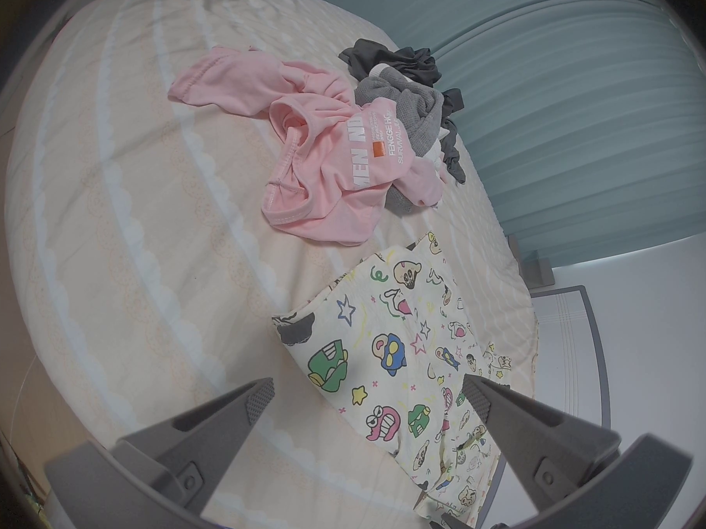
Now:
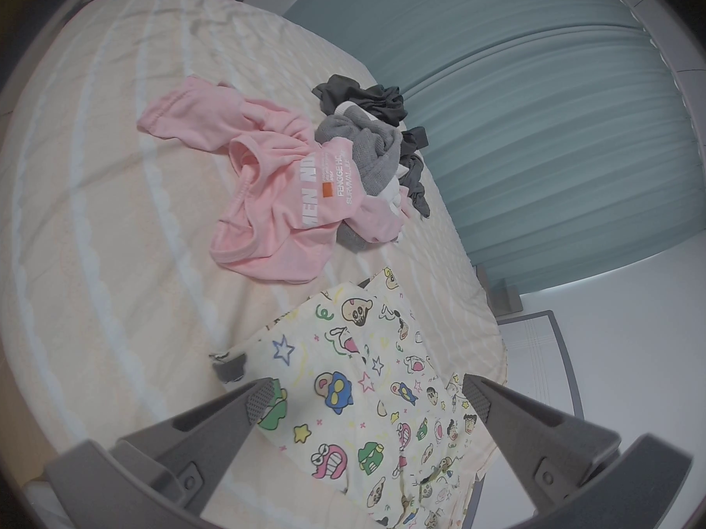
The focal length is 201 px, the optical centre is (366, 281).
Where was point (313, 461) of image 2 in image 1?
[368, 423]
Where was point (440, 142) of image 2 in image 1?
[468, 107]
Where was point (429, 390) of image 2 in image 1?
[468, 357]
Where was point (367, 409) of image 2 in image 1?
[418, 371]
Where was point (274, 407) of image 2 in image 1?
[336, 368]
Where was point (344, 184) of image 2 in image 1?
[395, 143]
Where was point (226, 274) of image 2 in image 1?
[281, 236]
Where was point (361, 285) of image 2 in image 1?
[409, 248]
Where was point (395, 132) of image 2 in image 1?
[435, 93]
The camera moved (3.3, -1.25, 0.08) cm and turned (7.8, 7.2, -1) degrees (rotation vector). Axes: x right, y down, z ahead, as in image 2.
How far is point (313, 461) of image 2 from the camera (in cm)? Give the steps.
Same point in image 1: (368, 423)
Lens distortion: too large to triangulate
Estimated depth ≈ 16.6 cm
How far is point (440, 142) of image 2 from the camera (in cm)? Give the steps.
Same point in image 1: (468, 107)
Lens distortion: too large to triangulate
Estimated depth ≈ 113.1 cm
